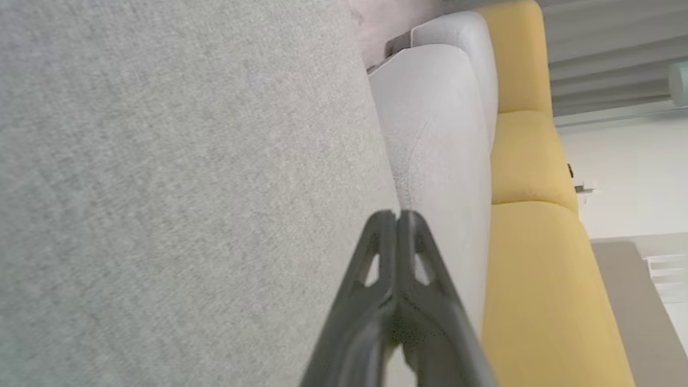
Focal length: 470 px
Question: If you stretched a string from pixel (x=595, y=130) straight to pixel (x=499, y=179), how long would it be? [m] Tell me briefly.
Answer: As the crow flies, pixel (x=595, y=130) to pixel (x=499, y=179) is 1.62 meters.

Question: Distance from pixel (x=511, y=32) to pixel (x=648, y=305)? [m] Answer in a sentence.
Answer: The real-world distance between pixel (x=648, y=305) and pixel (x=511, y=32) is approximately 1.71 meters.

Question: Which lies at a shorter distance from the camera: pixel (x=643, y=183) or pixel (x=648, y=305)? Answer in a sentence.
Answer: In this photo, of pixel (x=643, y=183) and pixel (x=648, y=305), the one closer to the camera is pixel (x=648, y=305).

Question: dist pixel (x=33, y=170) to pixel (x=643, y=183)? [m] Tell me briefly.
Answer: The distance of pixel (x=33, y=170) from pixel (x=643, y=183) is about 2.61 meters.

